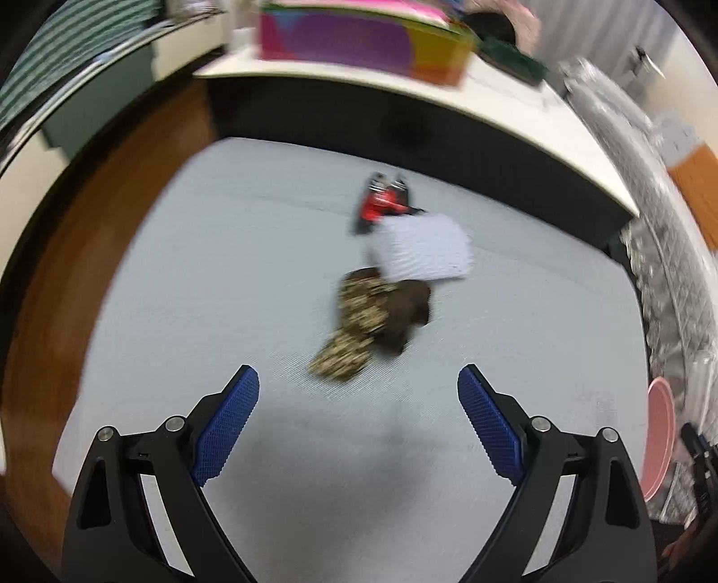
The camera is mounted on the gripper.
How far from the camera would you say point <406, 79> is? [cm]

From the viewpoint of this photo, point <406, 79> is 21.7cm away.

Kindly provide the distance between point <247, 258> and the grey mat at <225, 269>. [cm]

A straight line from point <247, 258> to the grey mat at <225, 269> would be 2.2cm long.

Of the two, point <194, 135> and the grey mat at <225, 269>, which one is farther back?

Checking point <194, 135> against the grey mat at <225, 269>, the farther from the camera turns out to be point <194, 135>.

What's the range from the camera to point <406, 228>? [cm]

Point <406, 228> has a depth from the camera of 20.8cm.

